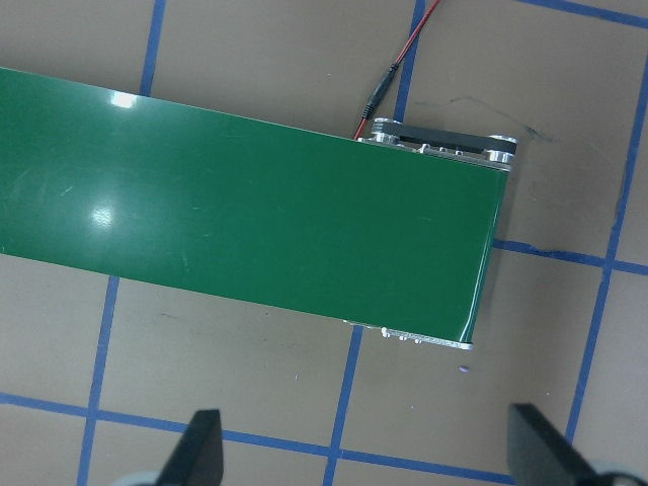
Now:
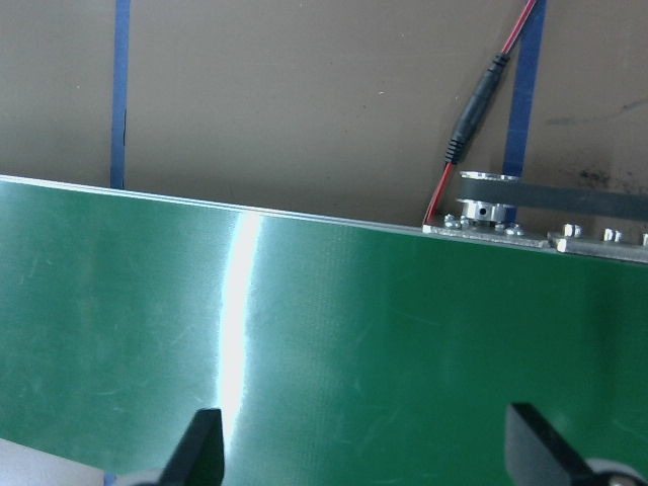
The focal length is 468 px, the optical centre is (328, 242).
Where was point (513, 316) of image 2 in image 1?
[399, 184]
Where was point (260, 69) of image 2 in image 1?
[256, 48]
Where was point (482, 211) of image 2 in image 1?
[384, 137]
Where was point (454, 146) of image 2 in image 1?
[368, 108]
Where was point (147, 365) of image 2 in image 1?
[187, 211]
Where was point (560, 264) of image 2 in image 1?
[421, 159]
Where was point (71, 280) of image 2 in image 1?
[136, 156]
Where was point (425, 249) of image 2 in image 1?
[360, 148]
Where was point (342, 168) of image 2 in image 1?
[303, 115]
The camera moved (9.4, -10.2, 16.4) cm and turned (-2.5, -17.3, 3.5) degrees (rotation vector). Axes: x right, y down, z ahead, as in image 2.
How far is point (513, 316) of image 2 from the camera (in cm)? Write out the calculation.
In image 1: (399, 184)
Lens distortion: small
Without the rotation = (399, 184) rotated by (2.5, 17.3, -3.5) degrees = (552, 147)
Disparity in y = 147 - 316 = -169 px
Pixels from centre = 147 - 242 = -95 px
Depth = (focal length * move down - pixels from centre * move ahead) / disparity = (468 * (-10.2) - (-95) * 16.4) / (-169) = (-4773.6 - (-1558)) / (-169) = -3215.6 / (-169) = 19.0 cm
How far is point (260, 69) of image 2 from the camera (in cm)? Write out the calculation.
In image 1: (256, 48)
Lens distortion: small
Without the rotation = (256, 48) rotated by (2.5, 17.3, -3.5) degrees = (386, 25)
Disparity in x = 386 - 260 = 126 px
Pixels from centre = 386 - 328 = 58 px
Depth = (focal length * move right - pixels from centre * move ahead) / disparity = (468 * 9.4 - 58 * 16.4) / 126 = (4399.2 - 951.2) / 126 = 3448 / 126 = 27.4 cm
